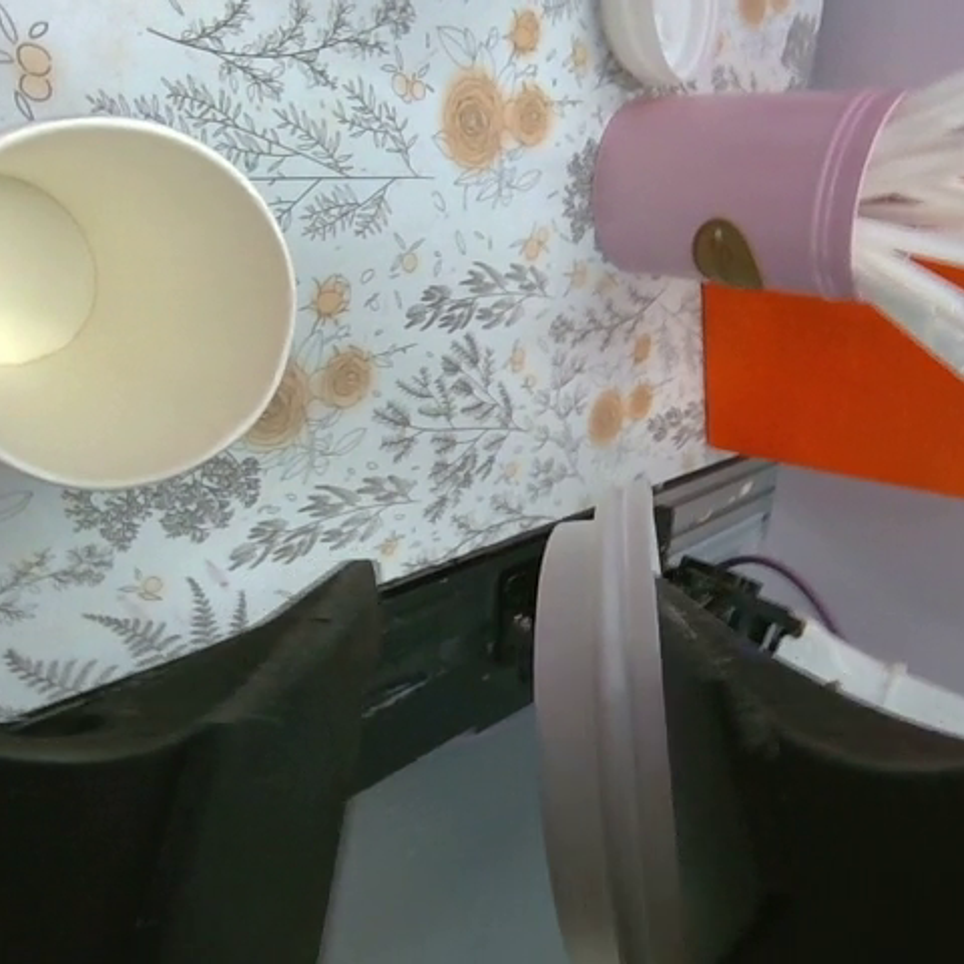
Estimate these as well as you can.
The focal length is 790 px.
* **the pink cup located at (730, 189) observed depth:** 41 cm
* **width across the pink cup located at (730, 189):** 10 cm
